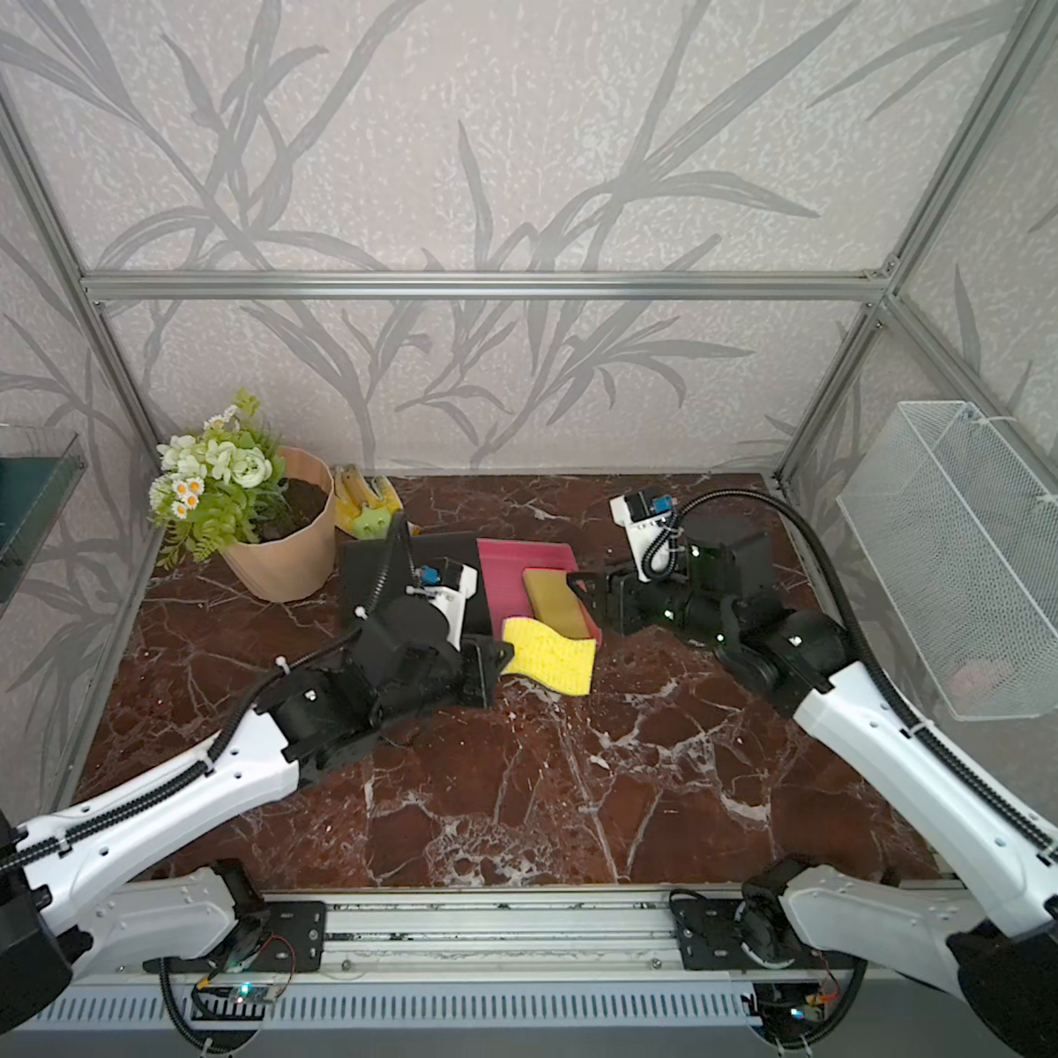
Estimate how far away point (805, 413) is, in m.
1.160
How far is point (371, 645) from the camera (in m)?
0.529
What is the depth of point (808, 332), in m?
1.052
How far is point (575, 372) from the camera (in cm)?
110.8
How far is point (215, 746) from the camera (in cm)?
48.7
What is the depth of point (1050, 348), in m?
0.737
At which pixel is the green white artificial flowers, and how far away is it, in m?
(212, 484), 0.813 m
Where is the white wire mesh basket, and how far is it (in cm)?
(1025, 624), 61.9 cm
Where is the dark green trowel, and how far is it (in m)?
(17, 493), 0.760 m
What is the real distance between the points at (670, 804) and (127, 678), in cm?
79.0
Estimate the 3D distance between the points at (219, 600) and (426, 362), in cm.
51.9
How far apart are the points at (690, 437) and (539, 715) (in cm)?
62.2
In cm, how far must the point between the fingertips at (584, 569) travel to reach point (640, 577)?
10.5
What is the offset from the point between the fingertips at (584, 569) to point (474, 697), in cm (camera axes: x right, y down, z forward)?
-13.2, 11.6, -12.4
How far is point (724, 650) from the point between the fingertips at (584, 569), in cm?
22.1
